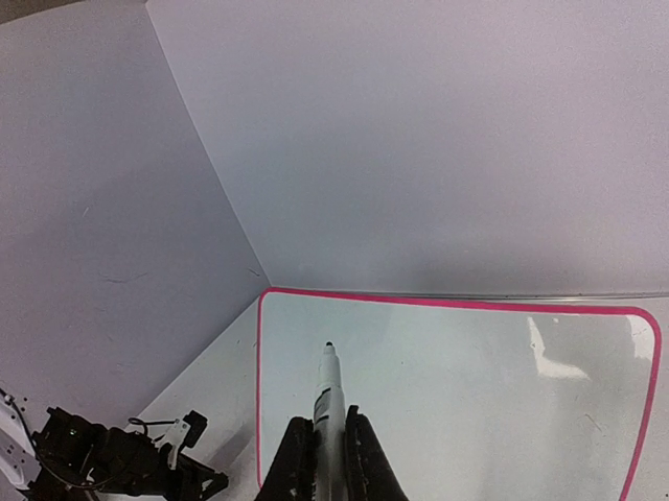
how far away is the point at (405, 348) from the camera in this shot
11.5 in

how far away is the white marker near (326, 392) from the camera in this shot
4.0 in

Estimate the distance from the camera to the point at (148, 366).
30.9 in

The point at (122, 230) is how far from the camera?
29.8 in

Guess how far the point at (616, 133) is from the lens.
15.9 in

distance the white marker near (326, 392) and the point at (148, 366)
33.2 in

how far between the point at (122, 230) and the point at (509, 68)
33.3 in

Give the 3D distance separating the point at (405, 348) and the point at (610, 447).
7.5 in

